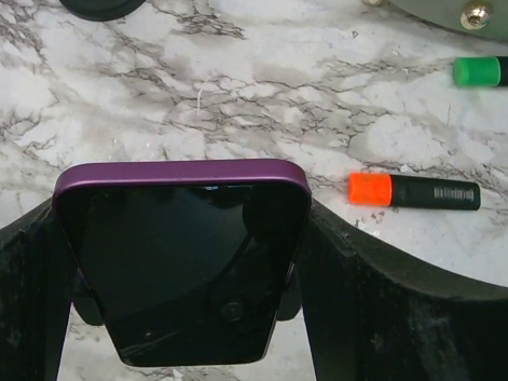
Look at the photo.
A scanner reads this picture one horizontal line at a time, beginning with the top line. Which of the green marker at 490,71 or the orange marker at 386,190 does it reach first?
the green marker
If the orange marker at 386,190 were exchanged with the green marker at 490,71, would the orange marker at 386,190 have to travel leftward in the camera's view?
no
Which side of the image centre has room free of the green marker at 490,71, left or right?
left
